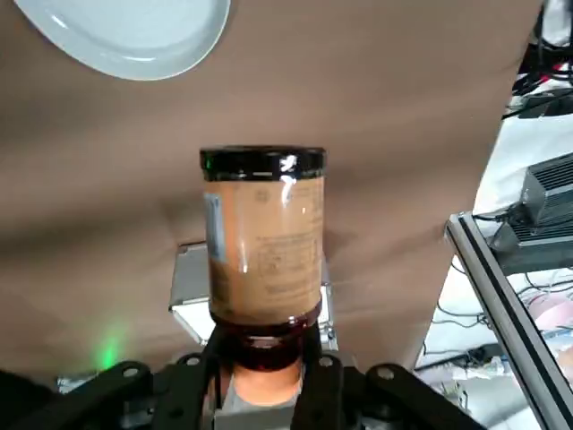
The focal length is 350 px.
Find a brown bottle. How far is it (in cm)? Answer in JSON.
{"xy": [263, 190], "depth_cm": 10.4}
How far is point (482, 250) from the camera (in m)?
0.56
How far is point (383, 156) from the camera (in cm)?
49.2
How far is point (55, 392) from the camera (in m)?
1.07
